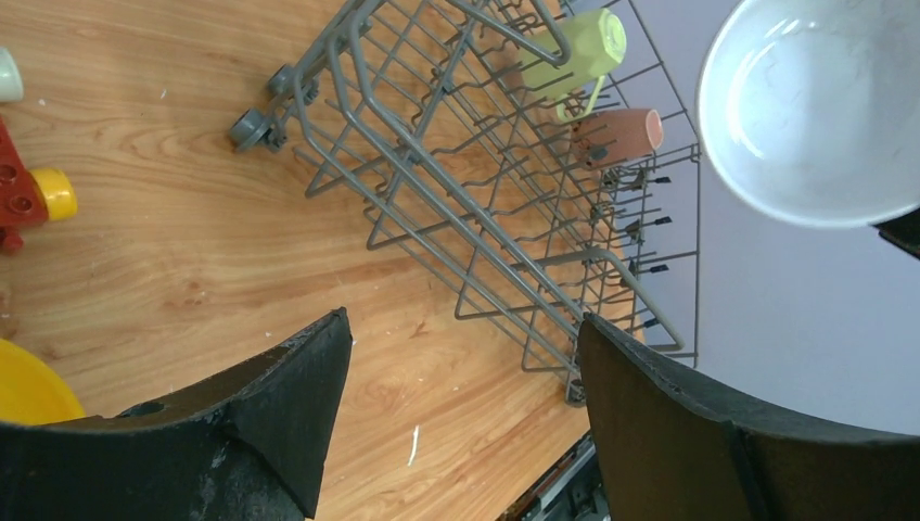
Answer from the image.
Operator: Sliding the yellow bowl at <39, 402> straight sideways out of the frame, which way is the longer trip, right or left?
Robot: Right
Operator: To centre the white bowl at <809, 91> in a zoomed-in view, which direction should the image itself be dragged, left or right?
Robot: Left
